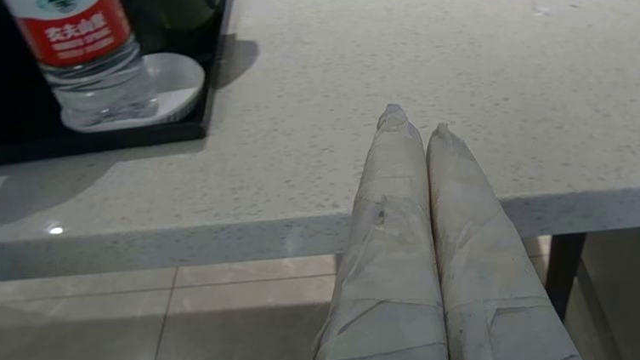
### 63 centimeters — is the surface at (297, 309) closer than that to the camera? Return a boolean.
false

### How far off is the surface at (60, 232) from whoever took this picture? Reply in plain English.
From the viewpoint of this photo, the surface at (60, 232) is 35 centimeters away.

### How far apart are the surface at (297, 309) and the surface at (60, 232) in real space, point to point? Reply in plain English.
The 3D distance between the surface at (297, 309) and the surface at (60, 232) comes to 96 centimeters.

### How much farther from the viewer is the surface at (469, 89) than the surface at (39, 235)? Reply in plain English.
From the viewpoint, the surface at (469, 89) is farther than the surface at (39, 235) by approximately 6 centimeters.

